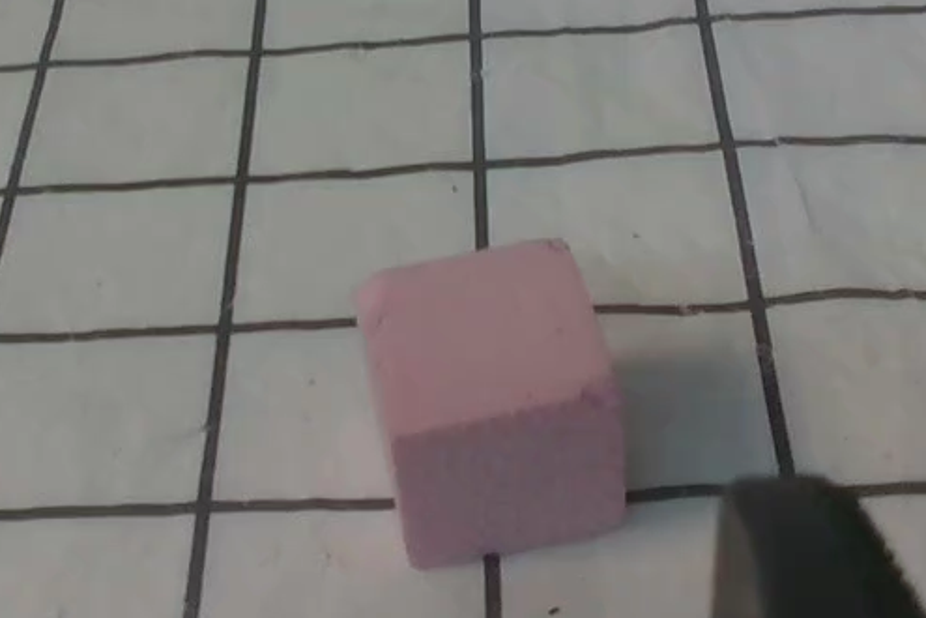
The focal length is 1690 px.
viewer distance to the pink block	24.7 centimetres
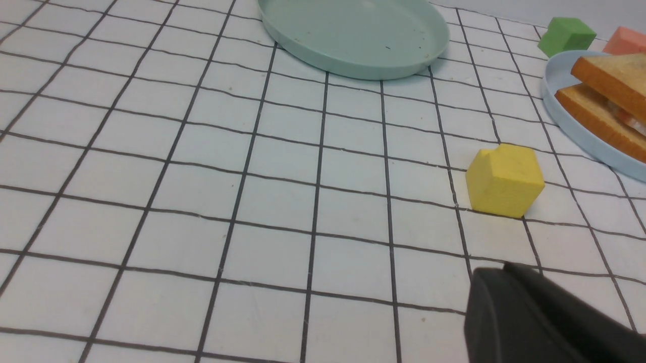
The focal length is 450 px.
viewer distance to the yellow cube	28.2 centimetres
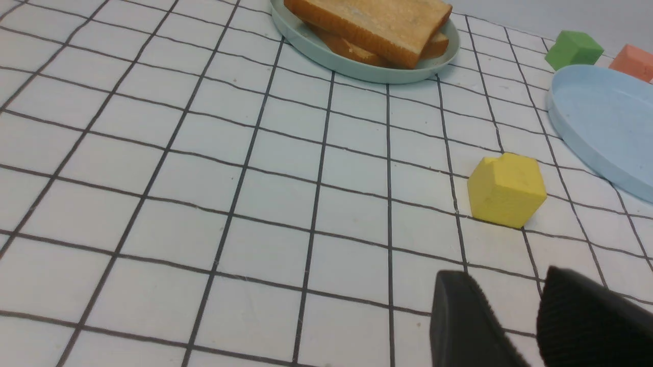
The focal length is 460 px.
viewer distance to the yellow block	28.3 centimetres
